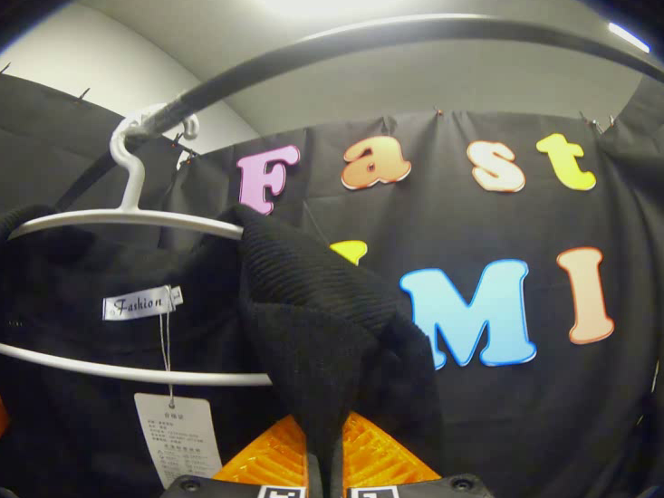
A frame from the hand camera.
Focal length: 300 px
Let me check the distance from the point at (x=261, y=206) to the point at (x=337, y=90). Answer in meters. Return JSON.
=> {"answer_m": 1.866}
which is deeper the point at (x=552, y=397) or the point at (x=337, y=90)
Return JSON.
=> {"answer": "point at (x=337, y=90)"}
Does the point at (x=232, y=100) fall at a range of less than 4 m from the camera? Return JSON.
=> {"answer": true}
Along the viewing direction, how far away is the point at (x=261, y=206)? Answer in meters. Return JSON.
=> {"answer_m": 0.999}
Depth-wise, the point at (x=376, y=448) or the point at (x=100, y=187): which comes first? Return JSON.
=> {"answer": "point at (x=376, y=448)"}
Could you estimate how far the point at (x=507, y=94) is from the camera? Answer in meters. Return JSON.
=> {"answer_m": 1.912}
